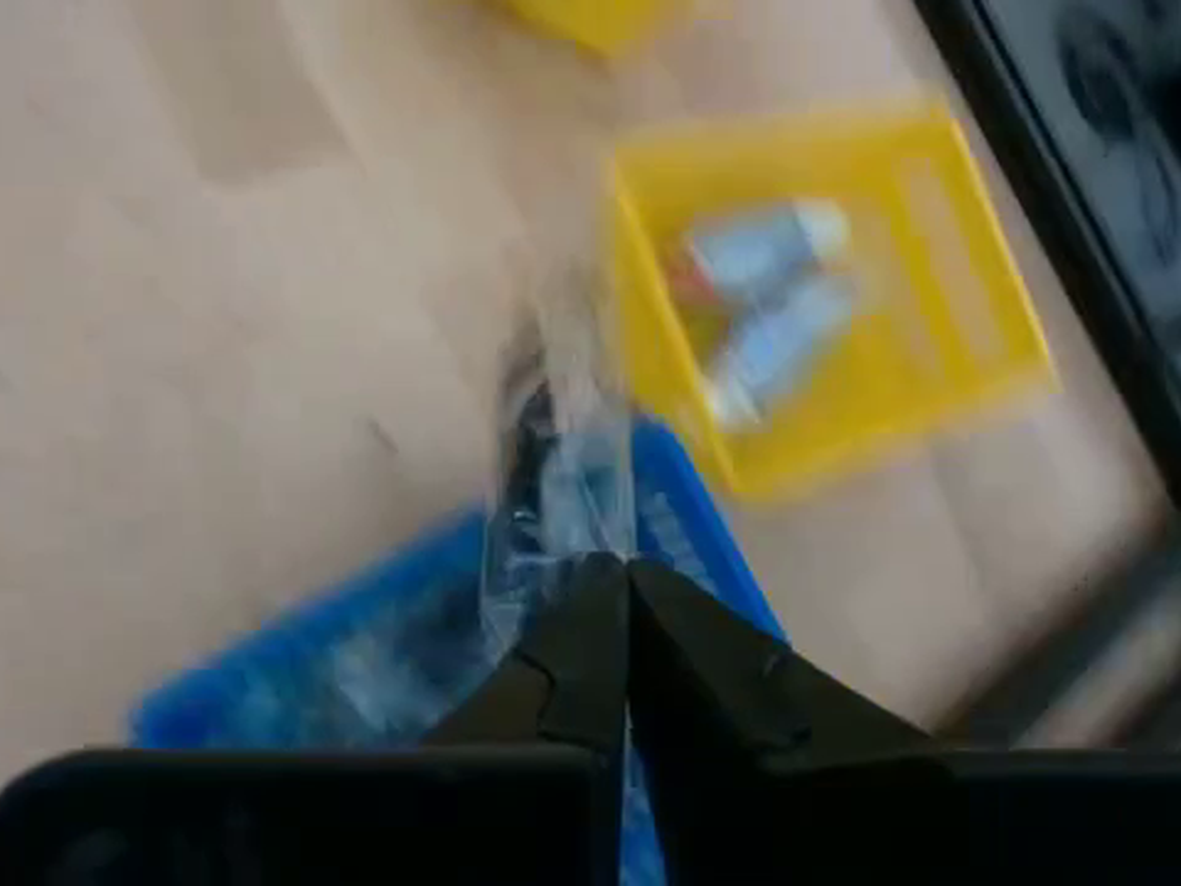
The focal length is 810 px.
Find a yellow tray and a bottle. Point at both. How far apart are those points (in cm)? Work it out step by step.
Yellow tray: pixel (916, 195), depth ≈ 36.8 cm
Bottle: pixel (791, 328), depth ≈ 30.8 cm
Difference in the image plane ≈ 10.4 cm
Depth difference = 36.8 - 30.8 = 6.0 cm
Straight-line distance = √(difference in the image plane² + depth difference²) = √(10.4² + 6.0²) = 12.0 cm
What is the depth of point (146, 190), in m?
0.247
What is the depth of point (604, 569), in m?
0.102
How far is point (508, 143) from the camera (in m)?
0.301
